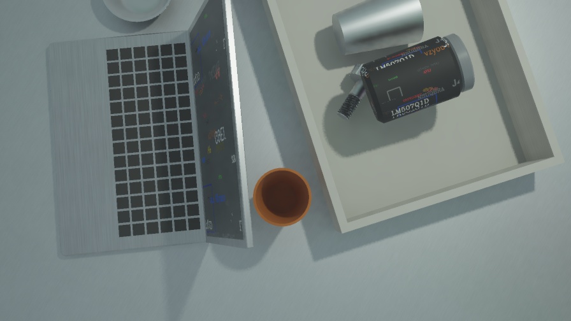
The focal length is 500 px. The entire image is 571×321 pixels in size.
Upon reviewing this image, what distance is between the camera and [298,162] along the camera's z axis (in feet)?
2.33

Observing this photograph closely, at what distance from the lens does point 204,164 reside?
668 millimetres

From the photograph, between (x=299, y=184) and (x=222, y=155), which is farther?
(x=299, y=184)

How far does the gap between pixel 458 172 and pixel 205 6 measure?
1.350ft

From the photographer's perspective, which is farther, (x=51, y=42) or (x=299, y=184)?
(x=51, y=42)

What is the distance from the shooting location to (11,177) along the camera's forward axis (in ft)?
2.30

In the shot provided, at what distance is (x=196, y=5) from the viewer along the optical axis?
72.8 centimetres

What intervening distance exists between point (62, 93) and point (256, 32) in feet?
0.94

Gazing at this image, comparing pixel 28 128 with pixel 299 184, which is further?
pixel 28 128

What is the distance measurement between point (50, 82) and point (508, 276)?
703 mm

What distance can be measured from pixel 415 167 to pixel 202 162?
0.976 feet

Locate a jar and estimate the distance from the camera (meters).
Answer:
[417,77], 0.591 meters

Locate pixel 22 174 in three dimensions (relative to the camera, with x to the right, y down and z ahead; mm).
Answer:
(-368, 20, 703)

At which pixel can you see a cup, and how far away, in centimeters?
(378, 25), 65.3 centimeters

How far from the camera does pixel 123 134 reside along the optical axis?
27.43 inches

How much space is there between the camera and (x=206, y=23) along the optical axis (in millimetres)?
615

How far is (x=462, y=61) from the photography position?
587mm

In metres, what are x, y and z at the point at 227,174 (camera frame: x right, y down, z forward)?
(-0.065, 0.016, 0.565)

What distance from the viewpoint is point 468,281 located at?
700 mm
